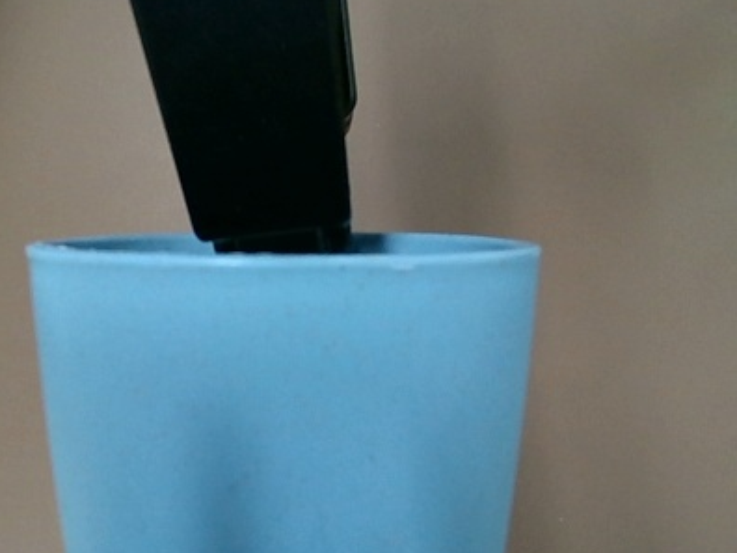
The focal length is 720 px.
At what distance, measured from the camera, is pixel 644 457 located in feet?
1.714

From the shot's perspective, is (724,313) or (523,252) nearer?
(523,252)

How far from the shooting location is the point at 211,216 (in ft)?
0.545

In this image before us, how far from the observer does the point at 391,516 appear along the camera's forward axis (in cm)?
10.0

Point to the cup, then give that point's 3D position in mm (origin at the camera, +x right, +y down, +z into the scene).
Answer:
(281, 492), at (-12, 29, 95)

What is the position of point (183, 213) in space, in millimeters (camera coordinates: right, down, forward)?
(-158, -54, 605)

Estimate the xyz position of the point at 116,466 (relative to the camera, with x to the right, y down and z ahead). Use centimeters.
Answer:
(-3.5, 2.7, 9.7)

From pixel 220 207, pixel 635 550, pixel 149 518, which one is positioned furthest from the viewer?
pixel 635 550

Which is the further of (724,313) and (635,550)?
(724,313)

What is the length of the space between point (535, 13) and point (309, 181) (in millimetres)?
649

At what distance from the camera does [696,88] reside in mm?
701

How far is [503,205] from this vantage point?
2.045 feet

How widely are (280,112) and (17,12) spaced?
2.287 ft

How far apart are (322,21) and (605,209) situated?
52.9cm

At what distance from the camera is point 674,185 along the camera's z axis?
644 mm

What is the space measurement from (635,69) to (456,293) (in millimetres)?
683

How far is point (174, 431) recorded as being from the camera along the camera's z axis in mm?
93

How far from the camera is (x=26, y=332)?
54.0 centimetres
